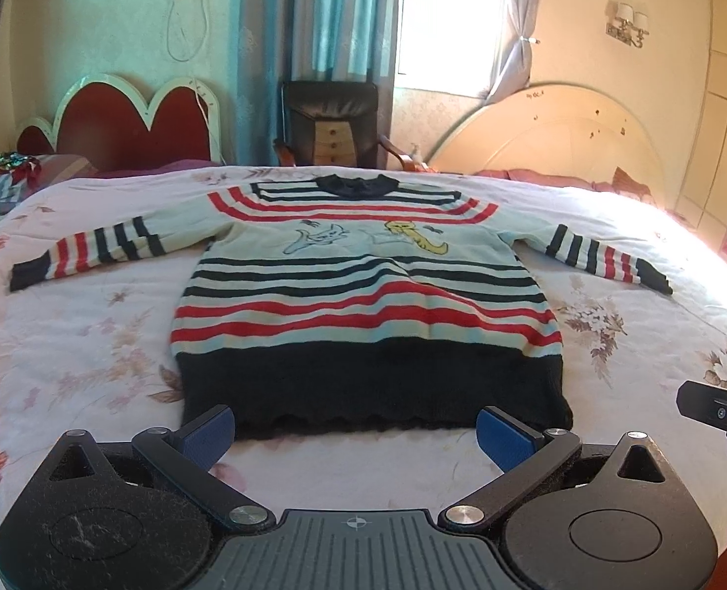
**Question:** How big is the depth gap between the point at column 505, row 171 and the flowered bed at column 85, row 334? Reply in plain English.
**Answer:** The point at column 505, row 171 is 1598 millimetres farther back.

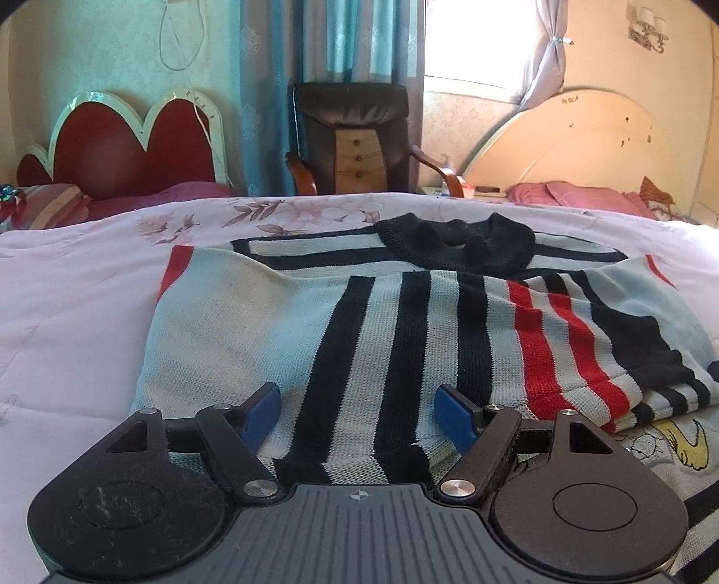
**Question:** How big is the depth gap between the dark armchair at column 355, row 139 and the point at column 466, row 296? Reply in plain English.
**Answer:** The dark armchair at column 355, row 139 is 925 millimetres farther back.

